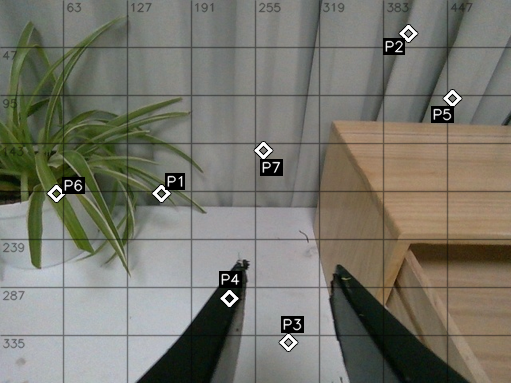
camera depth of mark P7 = 56cm
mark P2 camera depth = 44cm
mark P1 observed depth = 61cm
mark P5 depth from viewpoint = 48cm
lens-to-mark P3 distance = 39cm
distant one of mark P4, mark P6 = mark P6
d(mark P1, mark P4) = 56cm
